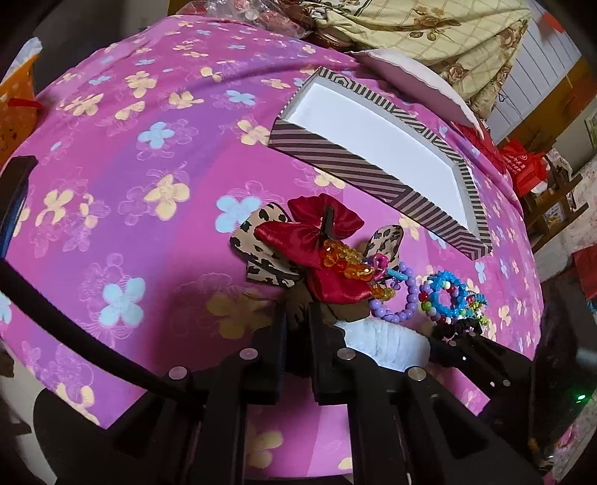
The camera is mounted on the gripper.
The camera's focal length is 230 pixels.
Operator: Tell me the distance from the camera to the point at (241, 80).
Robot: around 26.0 cm
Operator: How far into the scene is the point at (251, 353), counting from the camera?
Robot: around 7.7 cm
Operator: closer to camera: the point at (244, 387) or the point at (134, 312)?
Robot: the point at (244, 387)
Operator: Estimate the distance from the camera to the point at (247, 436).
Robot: around 11.1 cm
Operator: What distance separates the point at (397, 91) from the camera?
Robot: around 48.7 cm
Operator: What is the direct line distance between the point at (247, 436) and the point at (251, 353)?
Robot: around 9.1 cm
